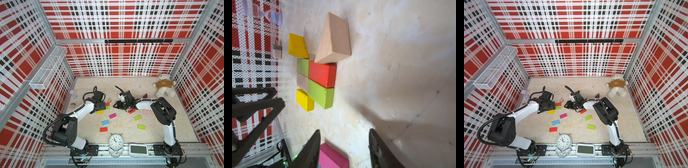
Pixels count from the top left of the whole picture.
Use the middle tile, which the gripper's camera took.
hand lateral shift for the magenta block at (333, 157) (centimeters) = left 1.3
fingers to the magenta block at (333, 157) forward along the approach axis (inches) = 0.5
